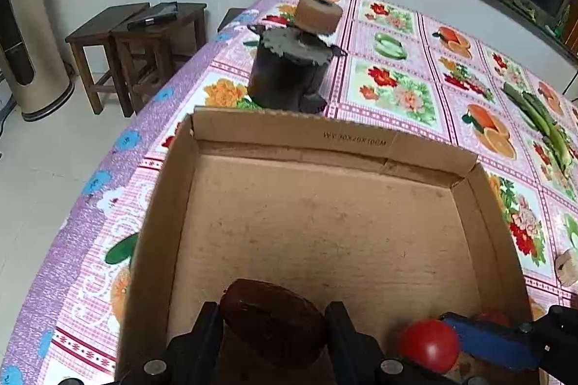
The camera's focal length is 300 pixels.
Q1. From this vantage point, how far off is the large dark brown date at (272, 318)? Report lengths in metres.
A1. roughly 0.104 m

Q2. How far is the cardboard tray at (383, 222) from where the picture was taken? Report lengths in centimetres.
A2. roughly 18.0 cm

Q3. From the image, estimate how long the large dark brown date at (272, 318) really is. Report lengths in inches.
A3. roughly 1.7 in

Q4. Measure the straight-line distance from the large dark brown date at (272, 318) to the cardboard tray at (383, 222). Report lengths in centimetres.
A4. roughly 10.9 cm

